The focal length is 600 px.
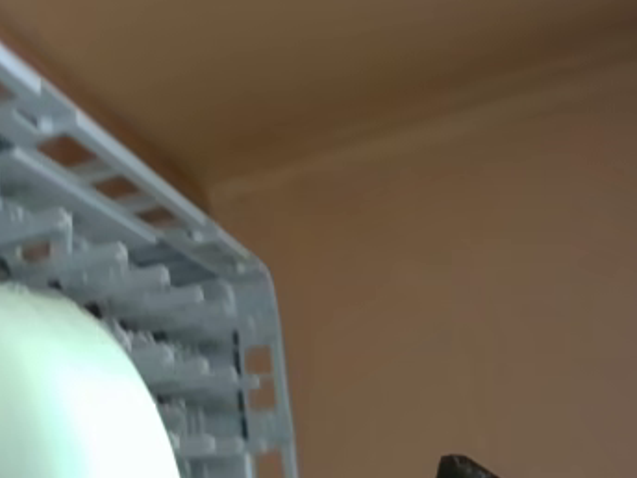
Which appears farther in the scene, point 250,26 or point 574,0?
point 574,0

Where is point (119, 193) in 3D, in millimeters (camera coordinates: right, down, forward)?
(-131, -30, 382)

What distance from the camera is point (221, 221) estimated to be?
73.5 centimetres

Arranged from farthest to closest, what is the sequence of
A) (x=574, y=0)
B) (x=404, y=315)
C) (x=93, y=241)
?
1. (x=404, y=315)
2. (x=574, y=0)
3. (x=93, y=241)

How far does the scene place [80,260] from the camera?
1.126 ft

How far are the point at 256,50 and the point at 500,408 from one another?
16.30 inches

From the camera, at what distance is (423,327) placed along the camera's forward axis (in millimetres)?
658

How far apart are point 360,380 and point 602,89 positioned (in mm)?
395

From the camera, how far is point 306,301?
2.262ft

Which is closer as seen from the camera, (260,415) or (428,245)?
(260,415)

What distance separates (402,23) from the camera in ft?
1.81

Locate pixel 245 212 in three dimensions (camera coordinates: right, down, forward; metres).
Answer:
(-0.091, -0.033, 0.733)

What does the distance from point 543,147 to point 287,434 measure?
406 mm

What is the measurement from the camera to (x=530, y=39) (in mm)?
636

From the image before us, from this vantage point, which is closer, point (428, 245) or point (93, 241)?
point (93, 241)

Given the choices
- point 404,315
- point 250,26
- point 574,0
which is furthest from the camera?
point 404,315

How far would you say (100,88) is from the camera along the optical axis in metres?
0.52

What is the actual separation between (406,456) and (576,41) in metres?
0.45

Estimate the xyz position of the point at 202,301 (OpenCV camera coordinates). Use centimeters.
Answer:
(-10.3, 5.5, 52.2)

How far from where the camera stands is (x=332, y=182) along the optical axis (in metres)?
0.72

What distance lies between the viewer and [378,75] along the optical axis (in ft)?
2.05

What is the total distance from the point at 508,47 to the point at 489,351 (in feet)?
0.99

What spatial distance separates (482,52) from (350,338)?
318 millimetres
